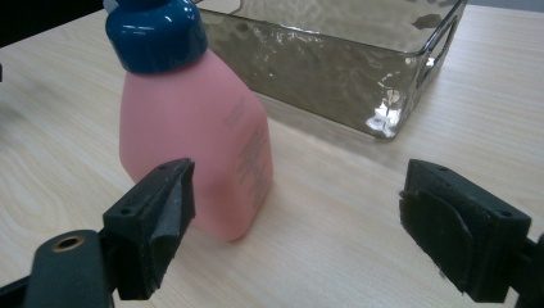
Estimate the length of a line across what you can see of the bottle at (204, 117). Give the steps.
Physical size ~ 7.4 cm
Edges: (119, 126), (264, 111)
Size in the image = sqrt((264 - 119)**2 + (126 - 111)**2) = 146 px
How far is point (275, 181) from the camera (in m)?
0.212
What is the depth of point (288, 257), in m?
0.171
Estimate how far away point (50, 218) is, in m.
0.206
